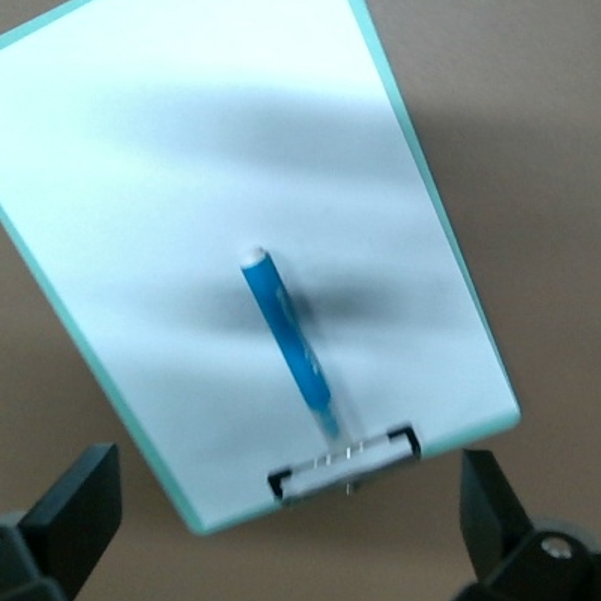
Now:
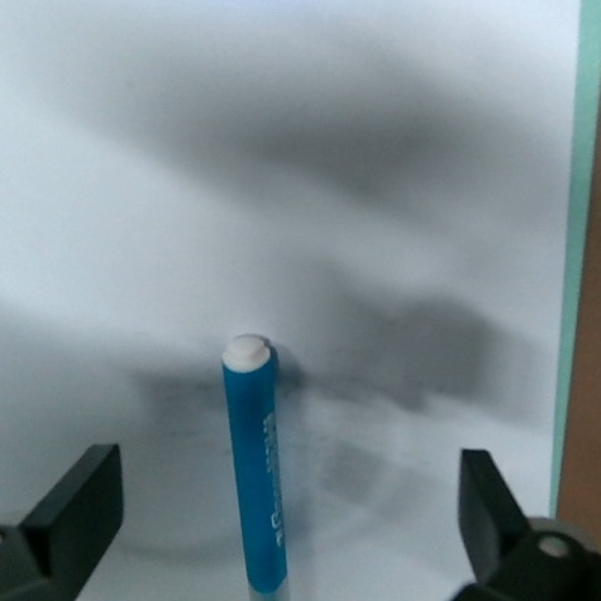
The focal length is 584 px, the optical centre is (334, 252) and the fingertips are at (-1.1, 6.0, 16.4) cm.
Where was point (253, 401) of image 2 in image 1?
[265, 285]
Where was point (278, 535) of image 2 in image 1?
[314, 366]
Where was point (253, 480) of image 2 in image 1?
[284, 334]
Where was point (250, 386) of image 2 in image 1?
[260, 275]
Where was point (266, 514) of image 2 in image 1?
[301, 354]
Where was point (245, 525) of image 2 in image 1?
[291, 367]
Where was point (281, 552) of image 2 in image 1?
[320, 378]
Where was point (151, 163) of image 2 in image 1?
[169, 169]
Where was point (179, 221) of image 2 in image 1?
[192, 198]
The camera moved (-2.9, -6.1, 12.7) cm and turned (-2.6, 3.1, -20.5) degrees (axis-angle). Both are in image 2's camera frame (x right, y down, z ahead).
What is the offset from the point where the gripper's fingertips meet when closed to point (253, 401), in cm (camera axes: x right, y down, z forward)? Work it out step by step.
Match in image 1: (265, 285)
Lens distortion: small
Without the rotation = (265, 285) rotated by (2.6, -3.1, 20.5) degrees = (231, 227)
Shift in y = 227 - 401 = -174 px
Pixels from centre = 227 - 252 = -25 px
Depth = (focal length * move down - pixels from centre * move ahead) / shift = (584 * (-6.1) - (-25) * 12.7) / (-174) = (-3562.4 - (-317.5)) / (-174) = -3244.9 / (-174) = 18.6 cm
Right of the camera = (x - centre x) * depth / focal length = (253 - 334) * 18.6 / 584 = -2.6 cm
Down from the camera = (y - centre y) * depth / focal length = (401 - 252) * 18.6 / 584 = 4.7 cm
From the fingertips = (right, down, depth) - fingertips = (-2.6, 4.7, 18.6) - (-1.1, 6.0, 16.4) = (-1.5, -1.3, 2.2) cm
Between the fingers? no
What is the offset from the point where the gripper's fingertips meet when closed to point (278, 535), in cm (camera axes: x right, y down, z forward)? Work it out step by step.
Match in image 1: (314, 366)
Lens distortion: small
Without the rotation = (314, 366) rotated by (2.6, -3.1, 20.5) degrees = (249, 320)
Shift in y = 320 - 535 = -215 px
Pixels from centre = 320 - 252 = 68 px
Depth = (focal length * move down - pixels from centre * move ahead) / shift = (584 * (-6.1) - 68 * 12.7) / (-215) = (-3562.4 - 863.6) / (-215) = -4426 / (-215) = 20.6 cm
Right of the camera = (x - centre x) * depth / focal length = (278 - 334) * 20.6 / 584 = -2.0 cm
Down from the camera = (y - centre y) * depth / focal length = (535 - 252) * 20.6 / 584 = 10.0 cm
From the fingertips = (right, down, depth) - fingertips = (-2.0, 10.0, 20.6) - (-1.1, 6.0, 16.4) = (-0.9, 4.0, 4.2) cm
Between the fingers? no
